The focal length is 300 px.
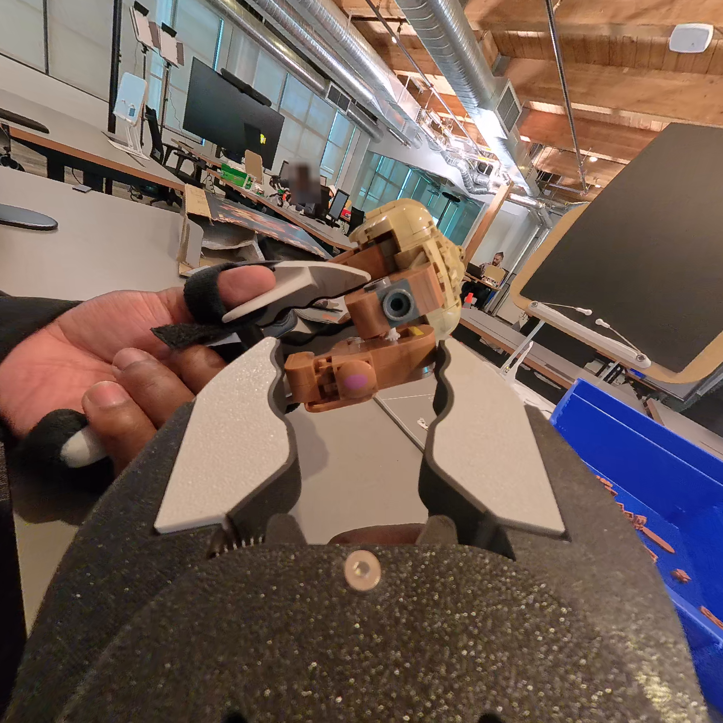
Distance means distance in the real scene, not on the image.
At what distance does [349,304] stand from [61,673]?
0.108m

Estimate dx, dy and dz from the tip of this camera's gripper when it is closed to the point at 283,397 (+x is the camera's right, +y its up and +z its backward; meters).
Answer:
(-0.026, -0.022, 0.040)

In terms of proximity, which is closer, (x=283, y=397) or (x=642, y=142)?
(x=283, y=397)

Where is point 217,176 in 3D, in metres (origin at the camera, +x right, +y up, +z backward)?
(-1.647, 2.116, -3.468)

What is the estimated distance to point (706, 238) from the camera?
496 mm

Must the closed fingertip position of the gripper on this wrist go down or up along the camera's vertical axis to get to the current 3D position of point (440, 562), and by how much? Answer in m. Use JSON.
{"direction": "down", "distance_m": 0.043}

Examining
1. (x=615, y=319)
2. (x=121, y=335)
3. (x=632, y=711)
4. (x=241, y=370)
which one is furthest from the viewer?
(x=615, y=319)

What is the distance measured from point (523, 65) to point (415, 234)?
5771mm

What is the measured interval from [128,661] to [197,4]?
7.751 metres

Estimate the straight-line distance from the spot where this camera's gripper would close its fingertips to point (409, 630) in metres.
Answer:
0.112

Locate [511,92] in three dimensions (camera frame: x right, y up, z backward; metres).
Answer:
(1.787, 3.212, -3.621)

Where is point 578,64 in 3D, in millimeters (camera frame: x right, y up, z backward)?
(2590, 3540, -3612)

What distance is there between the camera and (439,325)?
0.520 ft

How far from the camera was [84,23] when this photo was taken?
4451 mm

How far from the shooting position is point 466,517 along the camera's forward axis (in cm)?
6.6

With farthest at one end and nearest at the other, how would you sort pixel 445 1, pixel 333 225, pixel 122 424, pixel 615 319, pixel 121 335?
1. pixel 333 225
2. pixel 445 1
3. pixel 615 319
4. pixel 121 335
5. pixel 122 424

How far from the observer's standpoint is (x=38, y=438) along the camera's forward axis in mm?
125

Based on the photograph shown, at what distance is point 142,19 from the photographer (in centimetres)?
332.4

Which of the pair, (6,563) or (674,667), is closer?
(674,667)

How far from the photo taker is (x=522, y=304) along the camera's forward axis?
63.8 centimetres

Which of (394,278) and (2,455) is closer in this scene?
(394,278)

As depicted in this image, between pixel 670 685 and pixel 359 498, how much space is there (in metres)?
0.202

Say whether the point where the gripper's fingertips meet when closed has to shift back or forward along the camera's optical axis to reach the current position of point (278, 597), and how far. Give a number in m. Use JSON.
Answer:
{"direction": "back", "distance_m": 0.098}

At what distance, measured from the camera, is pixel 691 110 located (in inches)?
121.48

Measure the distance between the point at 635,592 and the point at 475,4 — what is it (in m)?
4.956

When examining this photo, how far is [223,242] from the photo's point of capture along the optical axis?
531 mm

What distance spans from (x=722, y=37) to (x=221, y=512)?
4352 mm
